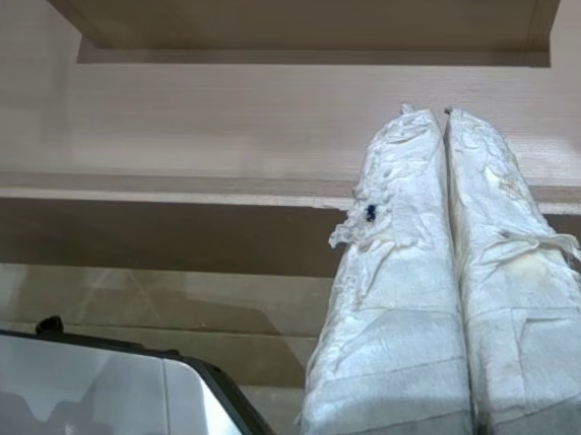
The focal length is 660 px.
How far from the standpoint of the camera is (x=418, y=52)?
55.1 cm

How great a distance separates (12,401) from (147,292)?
0.267 meters

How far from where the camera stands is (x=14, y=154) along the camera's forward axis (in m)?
0.616

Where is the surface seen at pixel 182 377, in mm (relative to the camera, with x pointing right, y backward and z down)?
(-82, -540, 124)

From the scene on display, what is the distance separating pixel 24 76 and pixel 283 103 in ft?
0.811

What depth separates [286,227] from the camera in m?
0.359

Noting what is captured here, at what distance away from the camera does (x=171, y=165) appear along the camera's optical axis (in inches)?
22.86

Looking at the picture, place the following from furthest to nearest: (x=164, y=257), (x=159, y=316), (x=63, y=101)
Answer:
(x=159, y=316) > (x=63, y=101) > (x=164, y=257)

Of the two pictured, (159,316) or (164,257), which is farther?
(159,316)

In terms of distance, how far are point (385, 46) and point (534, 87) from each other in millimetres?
132

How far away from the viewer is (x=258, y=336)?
30.63 inches

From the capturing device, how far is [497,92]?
0.531 metres

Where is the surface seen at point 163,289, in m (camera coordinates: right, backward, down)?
(-0.148, -0.820, 0.084)

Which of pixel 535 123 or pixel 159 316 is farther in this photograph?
pixel 159 316

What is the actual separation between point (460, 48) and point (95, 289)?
532mm

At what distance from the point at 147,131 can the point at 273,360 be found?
0.313 meters

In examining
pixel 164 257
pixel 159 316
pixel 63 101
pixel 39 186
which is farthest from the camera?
pixel 159 316

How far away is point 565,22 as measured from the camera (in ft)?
1.747

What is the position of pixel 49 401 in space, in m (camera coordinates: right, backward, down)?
(-0.187, -0.560, 0.144)

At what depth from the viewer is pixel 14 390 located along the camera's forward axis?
56.9 cm

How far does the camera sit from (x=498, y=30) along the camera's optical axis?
503mm

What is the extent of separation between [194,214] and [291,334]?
433 mm

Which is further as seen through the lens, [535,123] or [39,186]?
[535,123]
